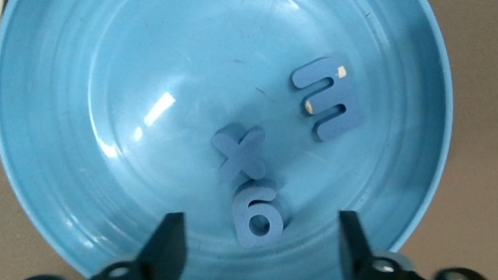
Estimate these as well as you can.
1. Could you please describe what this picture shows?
A round, shiny blue dish holding a few small blue character-shaped pieces sits on a brown surface, with two dark gripper fingers at the bottom edge of the view.
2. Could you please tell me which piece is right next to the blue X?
The blue piece shaped like a 6 is right next to the X.
3. Can you tell me the distance from the gripper's fingers to the plate at pixel (85, 46)? Answer in millimeters.
~116 mm
